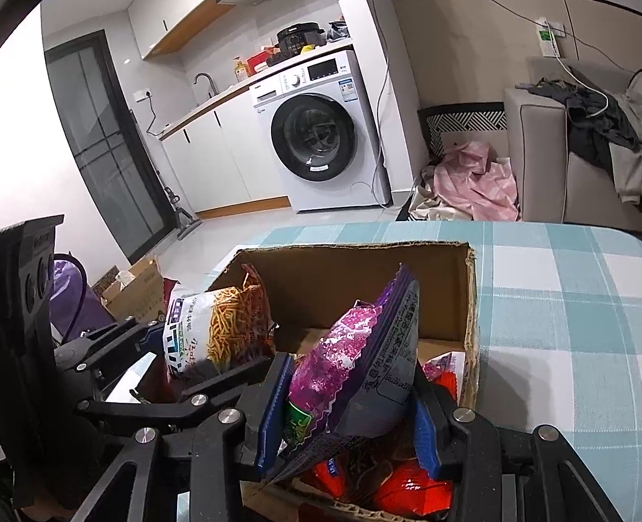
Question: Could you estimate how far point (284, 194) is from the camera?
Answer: Roughly 2.068 m.

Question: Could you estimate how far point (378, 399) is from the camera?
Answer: Roughly 0.079 m.

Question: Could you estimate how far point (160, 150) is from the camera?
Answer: Roughly 2.329 m.

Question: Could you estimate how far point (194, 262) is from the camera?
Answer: Roughly 1.961 m.

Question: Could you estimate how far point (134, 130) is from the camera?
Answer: Roughly 2.087 m.

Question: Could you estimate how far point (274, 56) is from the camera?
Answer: Roughly 1.524 m.

